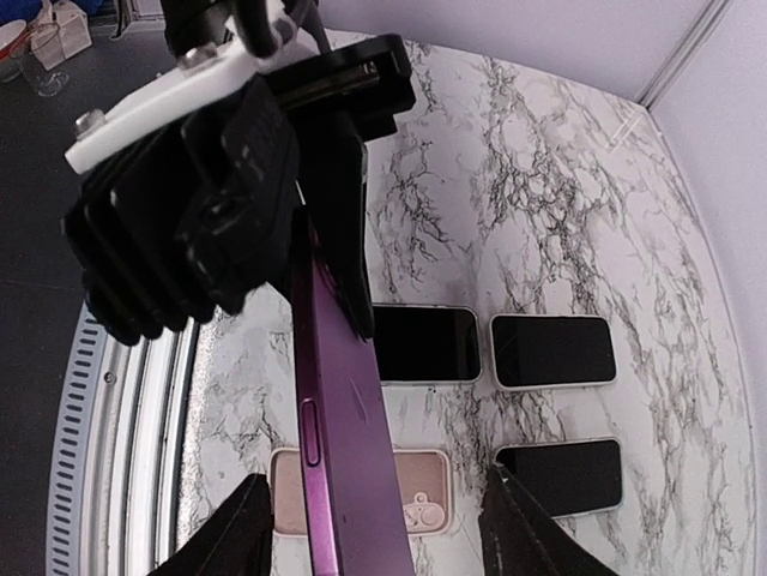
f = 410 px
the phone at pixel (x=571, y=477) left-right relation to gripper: Right
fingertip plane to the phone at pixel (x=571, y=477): 6.2 inches
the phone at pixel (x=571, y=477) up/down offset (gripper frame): 8.6 inches down
